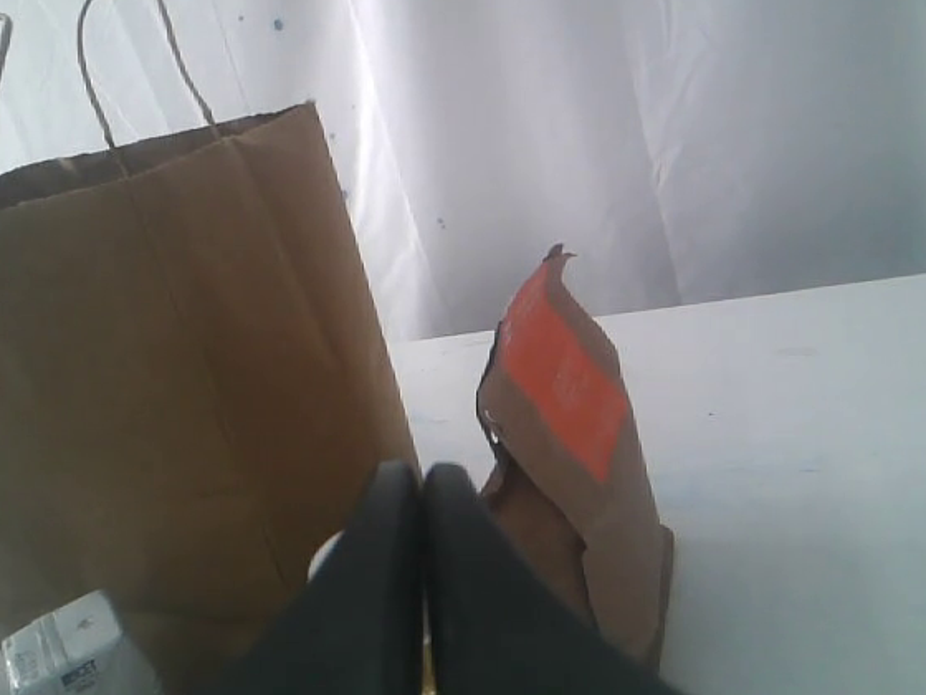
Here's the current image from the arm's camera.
Where does the pouch at (579,444) sit laterally compared with the fingertips, in cm? Answer in JSON. Count right as positive. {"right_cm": 7.8}
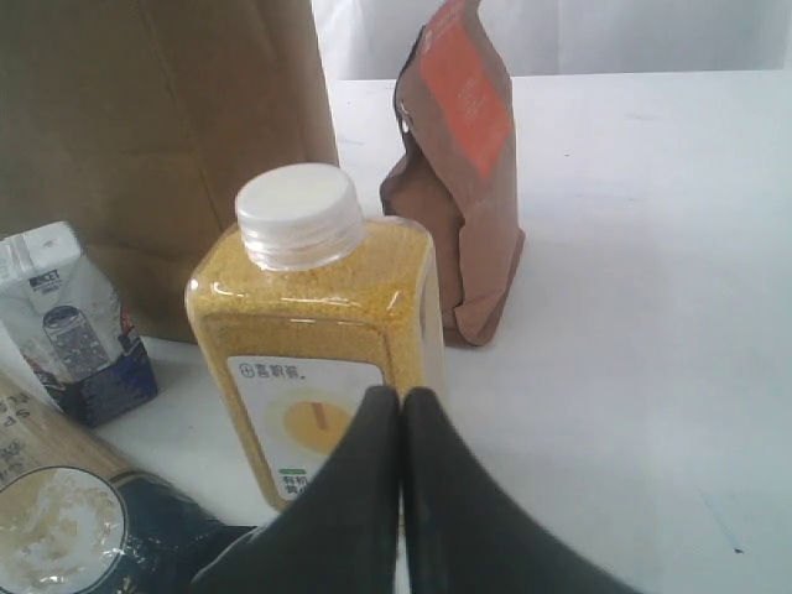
Where does the yellow-grain bottle at (316,334) sit laterally compared with the fingertips, in cm? Answer in JSON. Use signs: + is right. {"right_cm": -2.4}
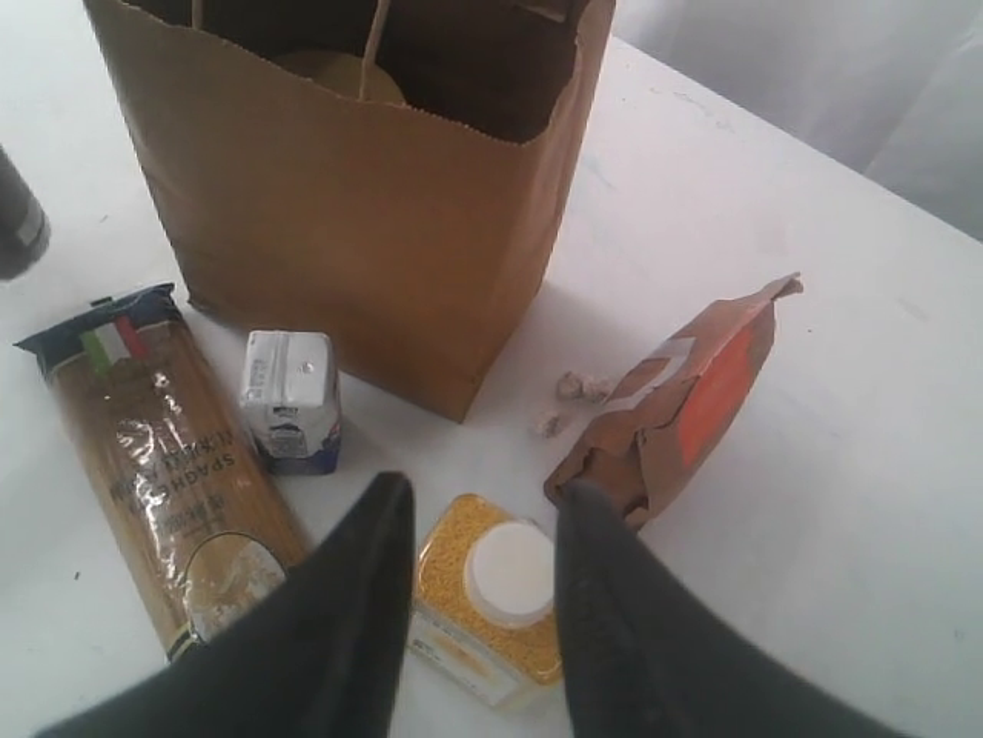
Where does the bag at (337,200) sit laterally compared with the fingertips, in cm? Answer in JSON. Use signs: + is right. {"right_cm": -6.3}
